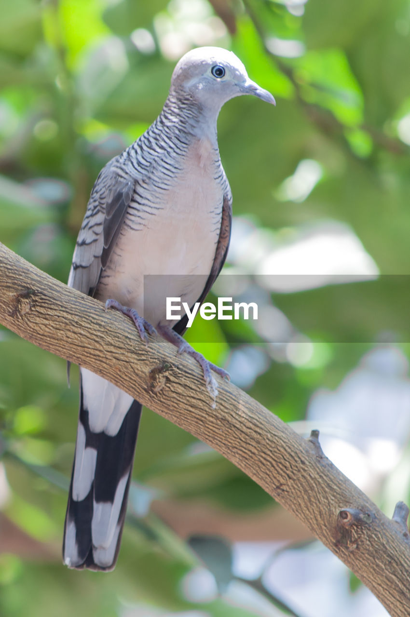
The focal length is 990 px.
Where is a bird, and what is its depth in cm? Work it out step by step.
Location: (132, 247)
Edge pixels: (77, 569), (207, 46)
Size in the image = √((207 - 77)² + (569 - 46)²) = 539 px
Actual size ≈ 20.5 cm
Depth = focal length × actual size / size in the image = 990 × 20.5 / 539 = 37.7 cm
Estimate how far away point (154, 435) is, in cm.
43.4
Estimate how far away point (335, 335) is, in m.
0.480
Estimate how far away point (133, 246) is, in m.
0.380
